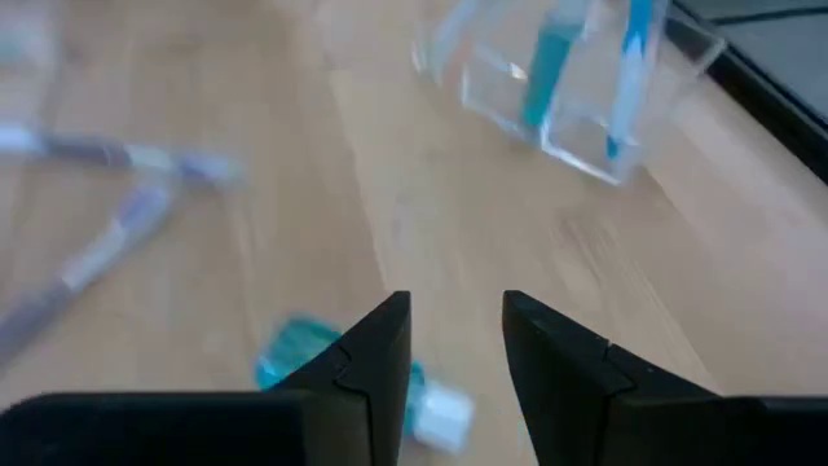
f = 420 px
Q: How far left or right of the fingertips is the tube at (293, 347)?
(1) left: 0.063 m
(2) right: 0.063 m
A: 1
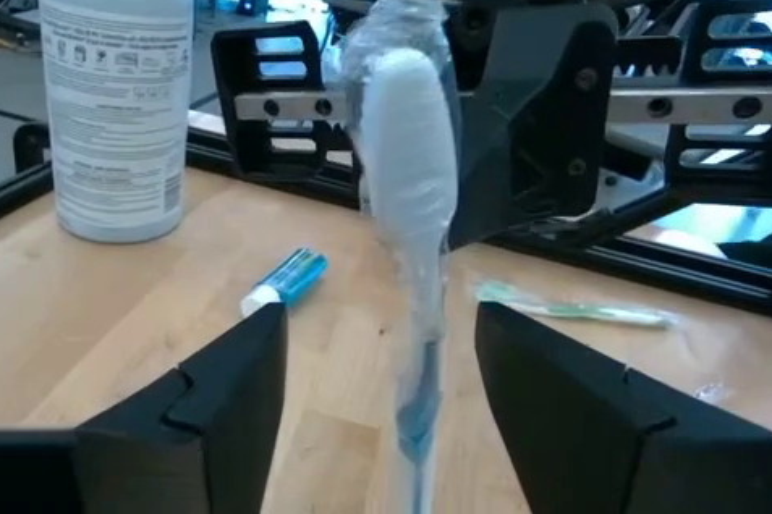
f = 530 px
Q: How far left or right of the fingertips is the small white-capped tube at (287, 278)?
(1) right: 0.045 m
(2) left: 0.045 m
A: 2
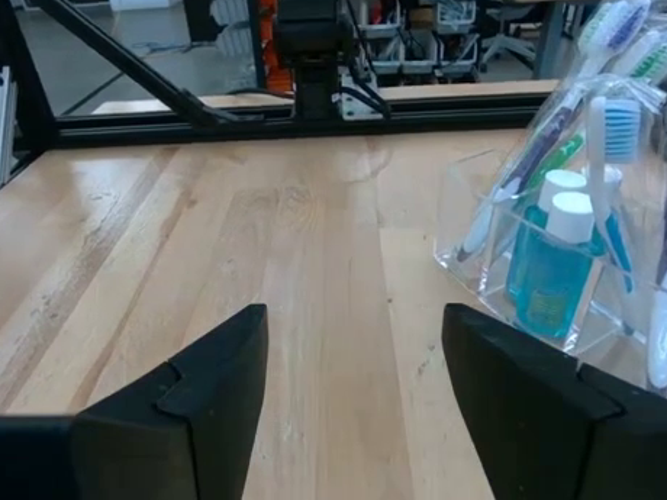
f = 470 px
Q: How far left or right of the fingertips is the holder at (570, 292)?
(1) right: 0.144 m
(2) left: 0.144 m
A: 1
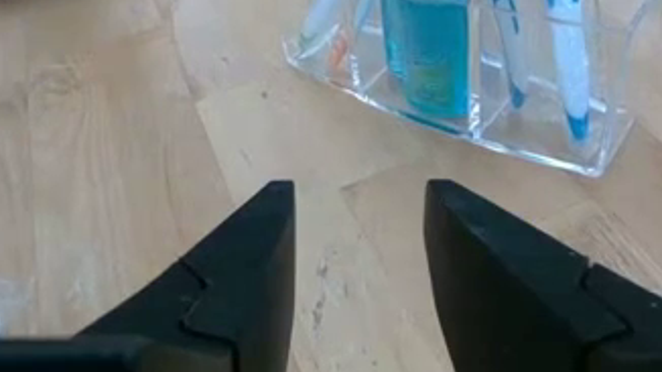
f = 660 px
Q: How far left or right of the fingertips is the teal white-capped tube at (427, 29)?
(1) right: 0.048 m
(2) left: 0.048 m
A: 1
